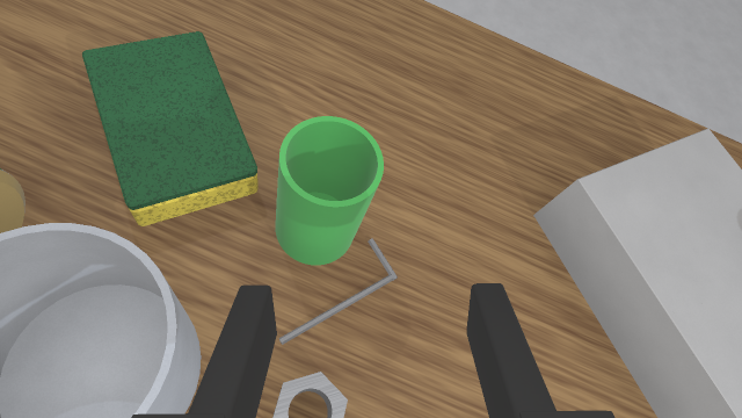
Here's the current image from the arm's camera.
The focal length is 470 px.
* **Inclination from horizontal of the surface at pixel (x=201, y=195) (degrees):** 89
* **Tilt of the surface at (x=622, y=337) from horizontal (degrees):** 90
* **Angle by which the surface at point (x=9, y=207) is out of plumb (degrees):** 0
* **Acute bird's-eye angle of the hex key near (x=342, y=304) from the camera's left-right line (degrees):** 33
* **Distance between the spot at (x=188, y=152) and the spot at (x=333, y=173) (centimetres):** 8
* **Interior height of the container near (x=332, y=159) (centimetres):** 7
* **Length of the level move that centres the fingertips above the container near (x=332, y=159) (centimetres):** 8
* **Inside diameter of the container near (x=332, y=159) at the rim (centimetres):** 4
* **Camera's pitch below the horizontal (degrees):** 62
